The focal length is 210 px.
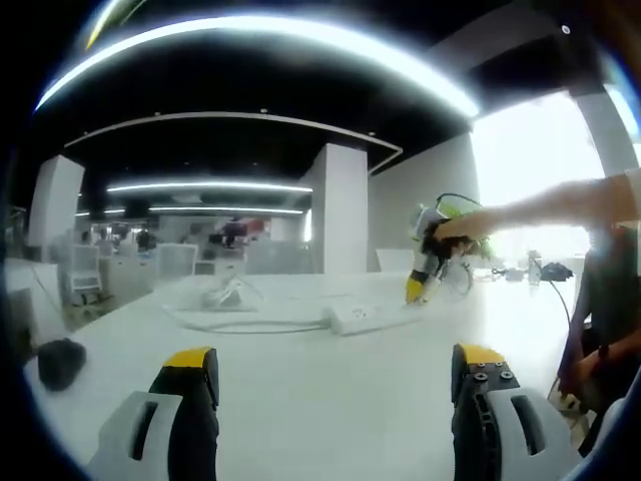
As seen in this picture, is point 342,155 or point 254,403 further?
point 342,155

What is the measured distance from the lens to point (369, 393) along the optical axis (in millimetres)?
160

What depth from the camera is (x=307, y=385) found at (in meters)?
0.171

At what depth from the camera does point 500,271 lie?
1059mm

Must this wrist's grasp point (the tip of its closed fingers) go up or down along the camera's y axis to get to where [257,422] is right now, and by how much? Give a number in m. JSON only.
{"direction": "down", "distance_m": 0.078}

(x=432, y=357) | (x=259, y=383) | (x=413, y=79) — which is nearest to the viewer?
(x=259, y=383)

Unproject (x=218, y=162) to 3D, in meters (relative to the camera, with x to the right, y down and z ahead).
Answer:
(-2.000, -1.542, 3.231)

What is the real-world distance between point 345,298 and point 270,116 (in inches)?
104.08

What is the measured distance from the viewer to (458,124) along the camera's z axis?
205.8 cm

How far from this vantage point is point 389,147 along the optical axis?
9.676 feet

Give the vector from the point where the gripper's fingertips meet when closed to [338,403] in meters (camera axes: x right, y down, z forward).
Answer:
(0.010, 0.081, 0.021)

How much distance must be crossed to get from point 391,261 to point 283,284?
42.78 inches

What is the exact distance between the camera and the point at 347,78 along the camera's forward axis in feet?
5.741

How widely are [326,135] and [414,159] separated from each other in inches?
54.25

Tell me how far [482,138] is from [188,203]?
5.201 metres

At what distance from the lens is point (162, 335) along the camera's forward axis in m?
0.206

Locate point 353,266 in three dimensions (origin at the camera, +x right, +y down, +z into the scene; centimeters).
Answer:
(32.0, 24.2, 291.5)

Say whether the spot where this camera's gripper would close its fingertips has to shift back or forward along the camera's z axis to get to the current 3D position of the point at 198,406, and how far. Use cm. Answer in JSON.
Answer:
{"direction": "back", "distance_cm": 7.6}

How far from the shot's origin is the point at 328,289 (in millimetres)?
648

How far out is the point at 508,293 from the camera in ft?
1.799

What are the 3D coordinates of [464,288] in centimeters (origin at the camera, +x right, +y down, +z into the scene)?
(52.0, 15.3, 69.4)

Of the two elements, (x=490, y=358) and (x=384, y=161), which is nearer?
(x=490, y=358)

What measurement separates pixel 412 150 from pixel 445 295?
293.6 centimetres

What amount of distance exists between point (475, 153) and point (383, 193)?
5.902 ft

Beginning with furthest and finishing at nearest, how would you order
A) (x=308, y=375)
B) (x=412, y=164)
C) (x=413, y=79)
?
(x=412, y=164) > (x=413, y=79) > (x=308, y=375)

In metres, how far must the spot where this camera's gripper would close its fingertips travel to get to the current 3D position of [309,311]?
0.296

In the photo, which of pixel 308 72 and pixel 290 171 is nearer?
pixel 308 72
